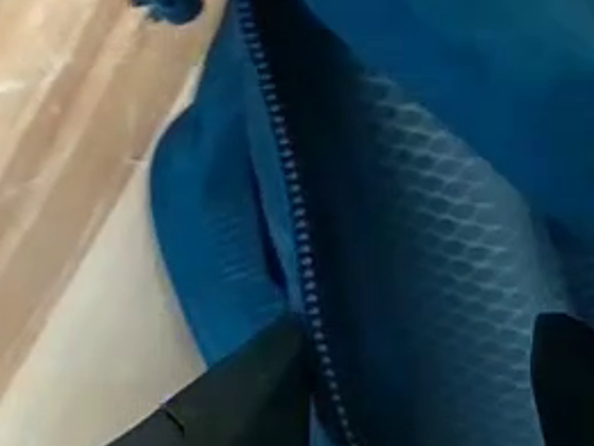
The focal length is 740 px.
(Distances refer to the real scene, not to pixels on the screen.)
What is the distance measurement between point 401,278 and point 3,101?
0.122 meters

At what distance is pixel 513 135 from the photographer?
0.102 m

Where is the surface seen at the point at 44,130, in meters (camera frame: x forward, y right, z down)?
(0.189, -0.062, -0.023)

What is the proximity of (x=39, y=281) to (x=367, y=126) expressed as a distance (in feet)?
0.338

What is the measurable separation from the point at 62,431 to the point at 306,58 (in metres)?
0.109

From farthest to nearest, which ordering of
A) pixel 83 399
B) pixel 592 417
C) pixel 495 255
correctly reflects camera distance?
pixel 83 399, pixel 495 255, pixel 592 417

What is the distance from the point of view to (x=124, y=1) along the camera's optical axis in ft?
0.663

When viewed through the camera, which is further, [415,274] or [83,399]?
[83,399]

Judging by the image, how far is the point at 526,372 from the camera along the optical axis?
0.107 meters

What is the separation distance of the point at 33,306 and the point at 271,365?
4.33 inches

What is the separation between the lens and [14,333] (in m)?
0.177

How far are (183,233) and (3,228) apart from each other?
0.044 m

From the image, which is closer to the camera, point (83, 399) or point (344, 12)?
point (344, 12)

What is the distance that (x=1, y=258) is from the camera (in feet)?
0.591

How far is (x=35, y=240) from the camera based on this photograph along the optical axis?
18.3 centimetres

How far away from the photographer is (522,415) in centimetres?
10.8

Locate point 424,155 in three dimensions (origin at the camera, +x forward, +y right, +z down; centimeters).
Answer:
(10.8, 1.9, -1.0)

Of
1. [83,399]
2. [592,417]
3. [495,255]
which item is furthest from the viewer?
[83,399]

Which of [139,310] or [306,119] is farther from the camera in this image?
[139,310]

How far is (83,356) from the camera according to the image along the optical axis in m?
0.179

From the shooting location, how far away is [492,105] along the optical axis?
10.3cm

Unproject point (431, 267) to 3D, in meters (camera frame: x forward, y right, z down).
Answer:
(0.110, 0.020, 0.007)
